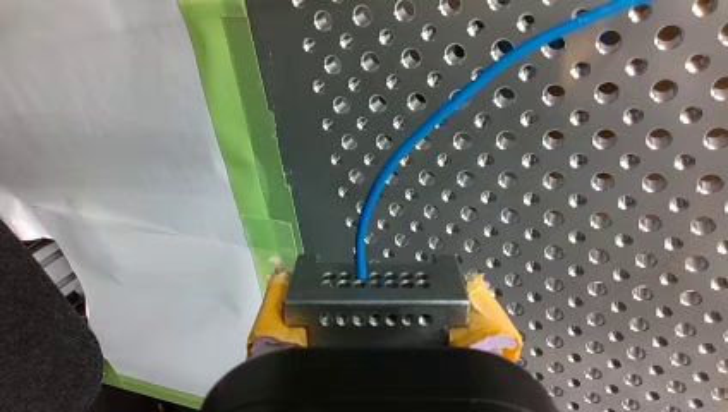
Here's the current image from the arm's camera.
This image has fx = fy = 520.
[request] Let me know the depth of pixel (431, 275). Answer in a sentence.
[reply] The distance from the camera to pixel (431, 275) comes out to 11.8 cm.
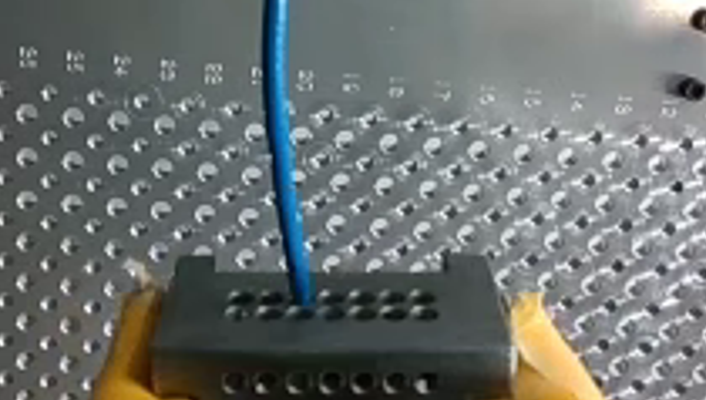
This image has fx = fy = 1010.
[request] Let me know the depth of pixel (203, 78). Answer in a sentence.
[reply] The distance from the camera to pixel (203, 78) comes out to 43.6 cm.
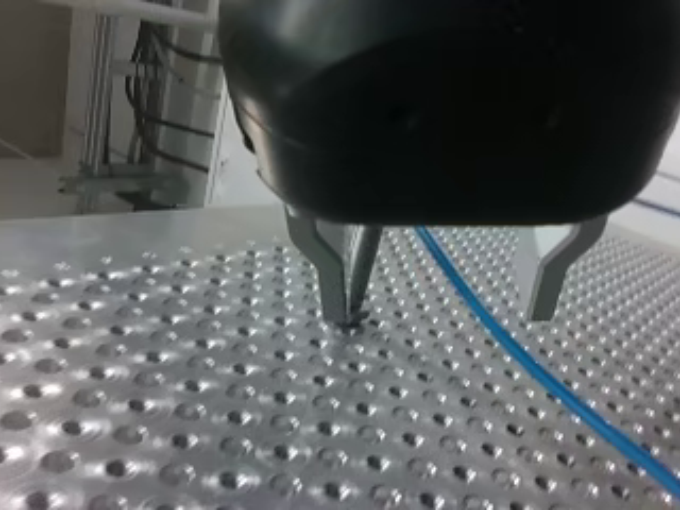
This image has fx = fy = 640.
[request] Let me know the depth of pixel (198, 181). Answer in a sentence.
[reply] The distance from the camera to pixel (198, 181) comes out to 208.2 cm.
